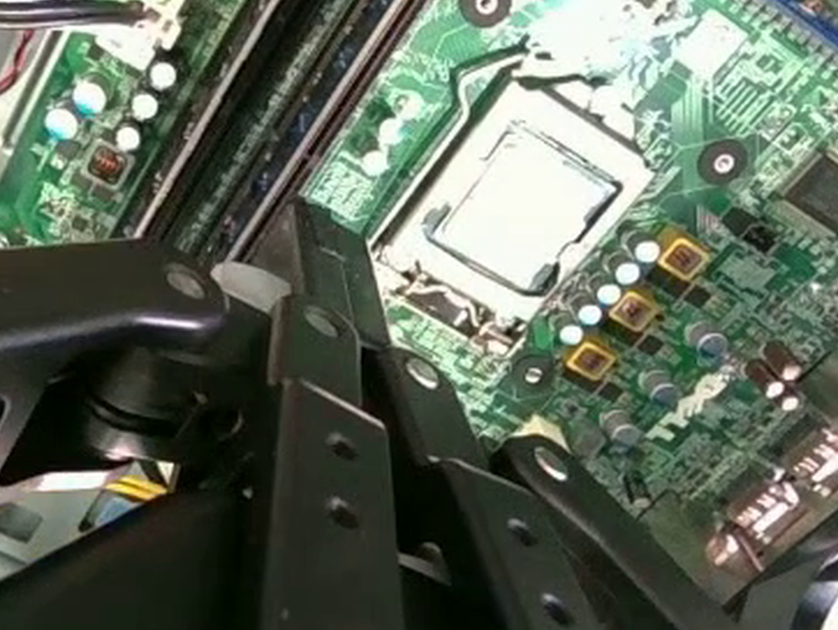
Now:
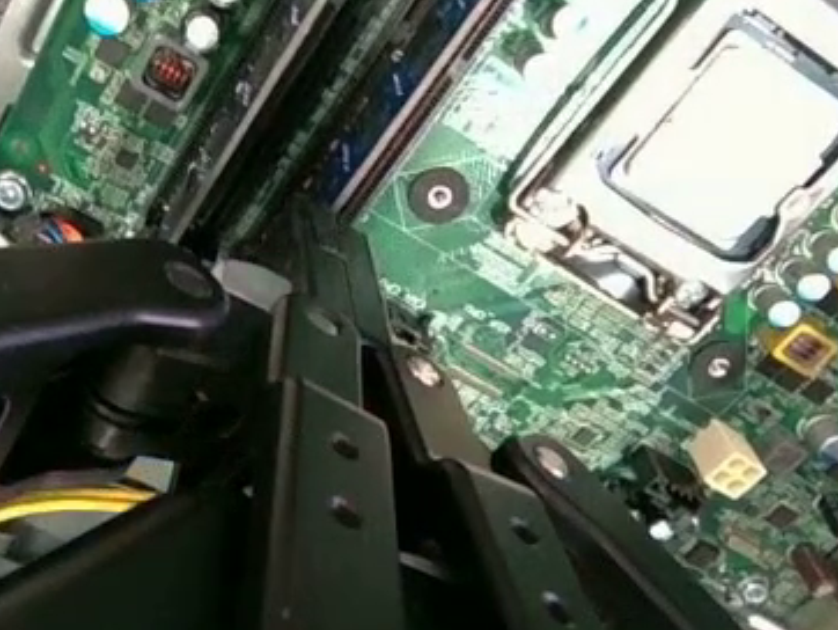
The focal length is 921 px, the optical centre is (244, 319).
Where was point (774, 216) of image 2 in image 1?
[556, 263]
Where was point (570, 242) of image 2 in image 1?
[410, 283]
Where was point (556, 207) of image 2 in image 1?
[398, 258]
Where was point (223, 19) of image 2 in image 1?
[143, 129]
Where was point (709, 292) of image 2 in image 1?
[516, 319]
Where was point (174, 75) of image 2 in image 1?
[111, 166]
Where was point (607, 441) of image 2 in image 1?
hidden
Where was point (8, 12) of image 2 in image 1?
out of view
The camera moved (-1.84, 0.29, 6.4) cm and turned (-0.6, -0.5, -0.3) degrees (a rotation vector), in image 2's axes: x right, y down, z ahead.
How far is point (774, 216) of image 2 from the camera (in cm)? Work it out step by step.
In image 1: (556, 263)
Lens distortion: small
With the camera's turn undone = (556, 263) rotated by (0.6, 0.5, 0.3) degrees = (566, 255)
Parallax in x = 566 - 774 = -208 px
Pixels from centre = 566 - 244 = 322 px
Depth = (focal length * move right - pixels from centre * move ahead) / parallax = (921 * (-1.84) - 322 * 6.4) / (-208) = (-1694.64 - 2060.8) / (-208) = -3755.44 / (-208) = 18.1 cm
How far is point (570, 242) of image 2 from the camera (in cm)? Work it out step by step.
In image 1: (410, 283)
Lens distortion: small
With the camera's turn undone = (410, 283) rotated by (0.6, 0.5, 0.3) degrees = (419, 274)
Parallax in x = 419 - 570 = -151 px
Pixels from centre = 419 - 244 = 175 px
Depth = (focal length * move right - pixels from centre * move ahead) / parallax = (921 * (-1.84) - 175 * 6.4) / (-151) = (-1694.64 - 1120) / (-151) = -2814.64 / (-151) = 18.6 cm
